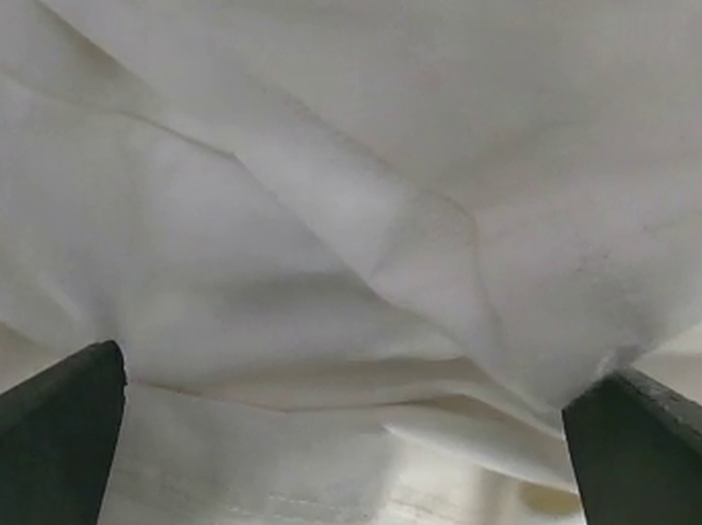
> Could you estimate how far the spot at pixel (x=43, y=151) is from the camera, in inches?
5 inches.
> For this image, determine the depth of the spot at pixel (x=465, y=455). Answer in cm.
15 centimeters.
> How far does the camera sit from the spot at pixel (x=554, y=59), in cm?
12 centimeters.
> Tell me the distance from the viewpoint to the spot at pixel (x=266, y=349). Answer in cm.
14 centimeters.
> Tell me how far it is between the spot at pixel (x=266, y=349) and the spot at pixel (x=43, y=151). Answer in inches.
2 inches.
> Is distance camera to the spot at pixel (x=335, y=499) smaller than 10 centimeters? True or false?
False.
